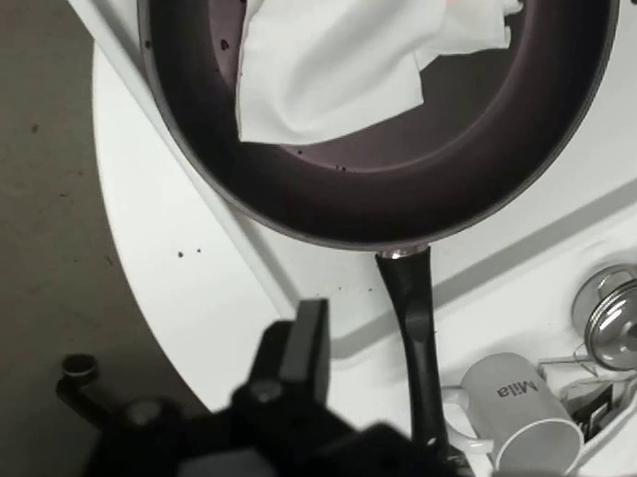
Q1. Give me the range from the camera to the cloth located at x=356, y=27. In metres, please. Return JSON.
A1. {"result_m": 0.453}

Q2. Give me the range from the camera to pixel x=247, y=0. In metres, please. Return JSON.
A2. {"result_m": 0.450}

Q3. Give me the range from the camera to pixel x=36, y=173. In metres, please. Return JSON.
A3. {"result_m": 1.201}

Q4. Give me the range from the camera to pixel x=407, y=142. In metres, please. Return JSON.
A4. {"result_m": 0.514}

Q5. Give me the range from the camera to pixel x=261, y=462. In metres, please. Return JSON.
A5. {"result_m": 0.112}

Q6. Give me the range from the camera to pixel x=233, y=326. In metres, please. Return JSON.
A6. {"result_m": 0.568}

